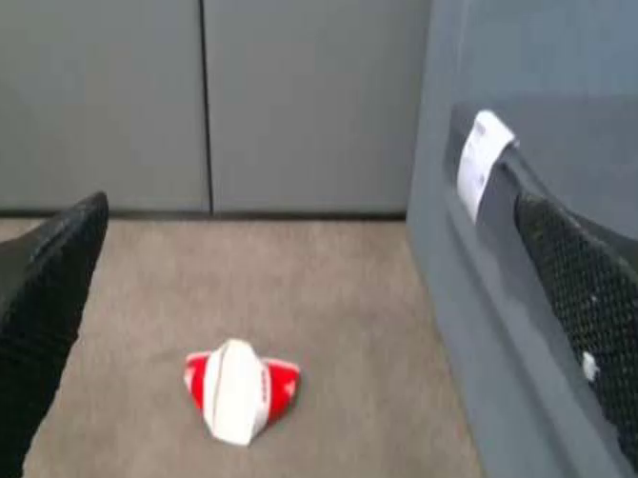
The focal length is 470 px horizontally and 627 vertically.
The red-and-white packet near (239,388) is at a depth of 25 inches.
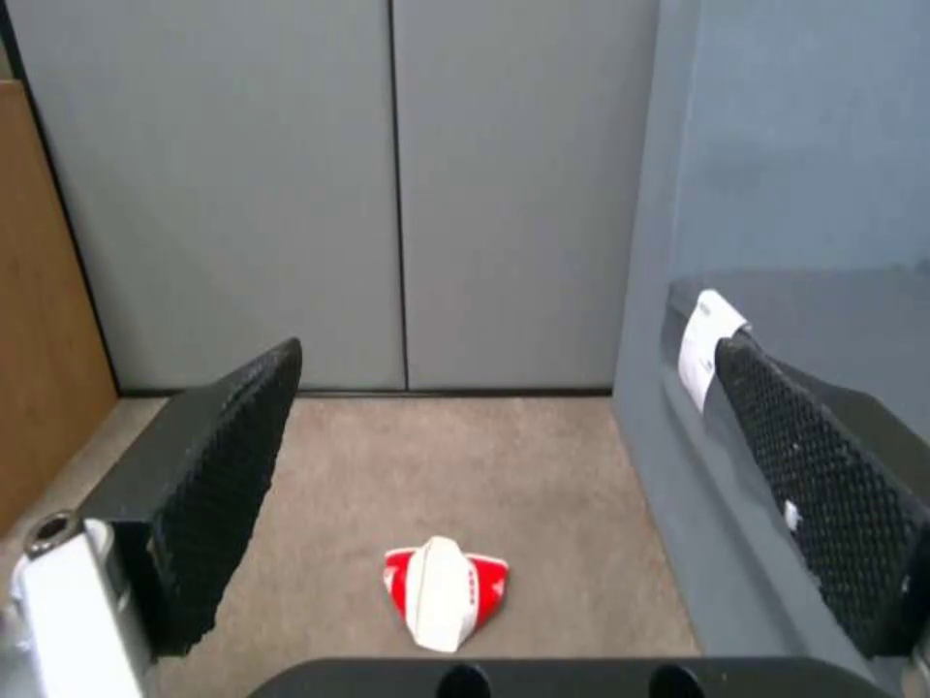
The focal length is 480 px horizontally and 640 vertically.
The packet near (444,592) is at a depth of 23 inches.
